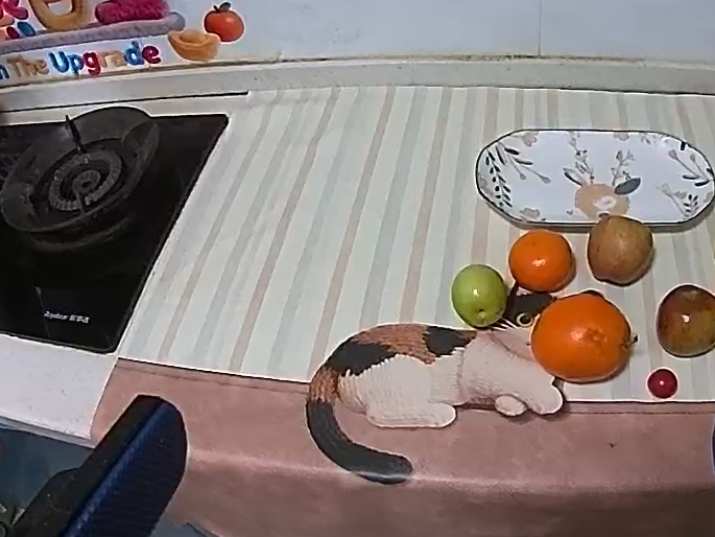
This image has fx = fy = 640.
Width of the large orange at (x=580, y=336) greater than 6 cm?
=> Yes.
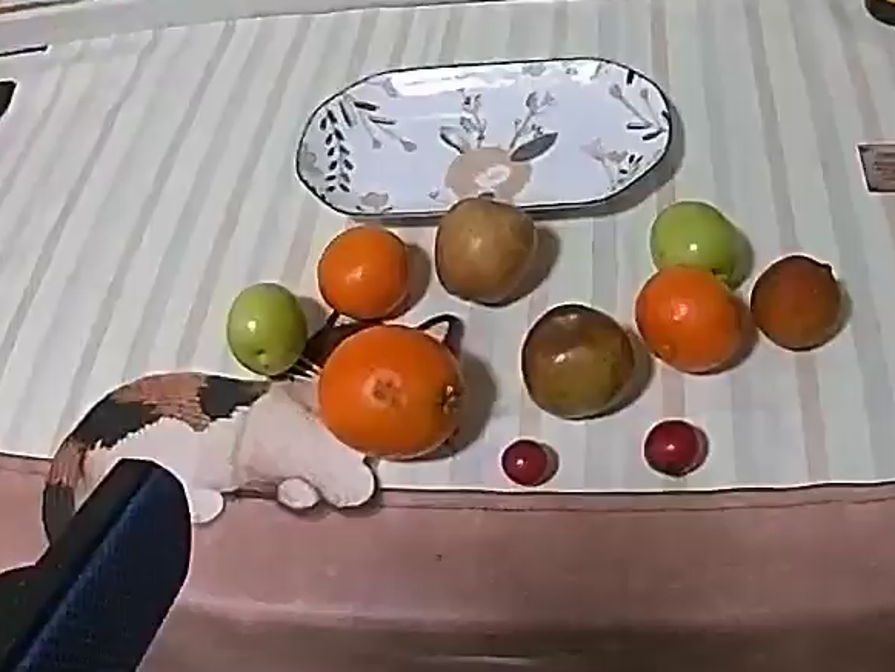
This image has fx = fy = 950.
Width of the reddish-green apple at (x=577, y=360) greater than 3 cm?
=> Yes.
